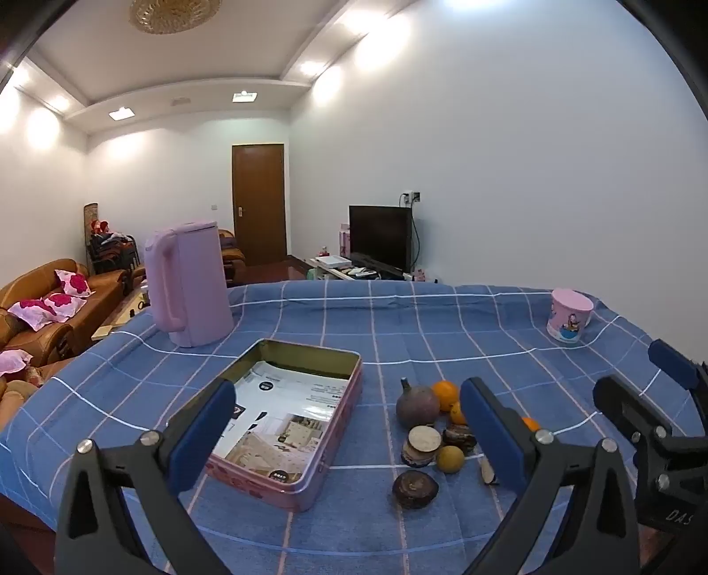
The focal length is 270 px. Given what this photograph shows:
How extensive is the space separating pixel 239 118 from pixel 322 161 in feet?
6.757

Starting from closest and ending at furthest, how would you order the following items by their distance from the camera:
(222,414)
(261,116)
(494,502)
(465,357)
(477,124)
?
(222,414), (494,502), (465,357), (477,124), (261,116)

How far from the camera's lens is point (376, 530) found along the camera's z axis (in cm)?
15.7

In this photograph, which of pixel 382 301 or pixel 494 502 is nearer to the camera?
pixel 494 502

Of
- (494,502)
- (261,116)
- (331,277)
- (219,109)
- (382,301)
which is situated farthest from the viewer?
(261,116)

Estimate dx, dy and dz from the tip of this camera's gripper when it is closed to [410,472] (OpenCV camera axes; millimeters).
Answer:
(55, 109, 62)

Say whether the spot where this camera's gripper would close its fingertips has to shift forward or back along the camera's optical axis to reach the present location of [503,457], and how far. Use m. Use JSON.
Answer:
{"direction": "back", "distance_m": 0.065}

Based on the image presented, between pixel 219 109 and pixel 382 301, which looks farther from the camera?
pixel 219 109

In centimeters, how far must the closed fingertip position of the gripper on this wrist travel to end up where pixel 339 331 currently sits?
36.3

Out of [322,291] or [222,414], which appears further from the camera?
[322,291]

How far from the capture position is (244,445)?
240 millimetres

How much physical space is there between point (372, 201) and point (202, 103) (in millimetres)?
3278

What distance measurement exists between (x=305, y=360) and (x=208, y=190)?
14.076ft

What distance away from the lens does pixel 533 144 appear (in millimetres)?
887

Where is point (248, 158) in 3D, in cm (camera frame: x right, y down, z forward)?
(-160.1, -235.4, 377.0)

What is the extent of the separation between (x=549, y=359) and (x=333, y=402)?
0.364 m

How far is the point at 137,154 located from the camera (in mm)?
2786

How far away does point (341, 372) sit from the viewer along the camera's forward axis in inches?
13.89

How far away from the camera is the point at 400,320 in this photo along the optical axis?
19.95 inches

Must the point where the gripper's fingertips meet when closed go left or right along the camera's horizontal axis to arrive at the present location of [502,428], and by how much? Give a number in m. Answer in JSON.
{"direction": "right", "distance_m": 0.051}

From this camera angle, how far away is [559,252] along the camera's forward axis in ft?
3.030

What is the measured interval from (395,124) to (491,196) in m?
1.024

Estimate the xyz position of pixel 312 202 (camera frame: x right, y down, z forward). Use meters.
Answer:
(-0.448, -1.329, 3.402)

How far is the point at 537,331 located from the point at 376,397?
0.392m

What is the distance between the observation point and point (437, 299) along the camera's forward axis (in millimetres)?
526

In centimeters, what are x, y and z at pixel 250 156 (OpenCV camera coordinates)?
(-157.3, -238.5, 376.9)

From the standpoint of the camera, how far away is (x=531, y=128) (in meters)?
0.860
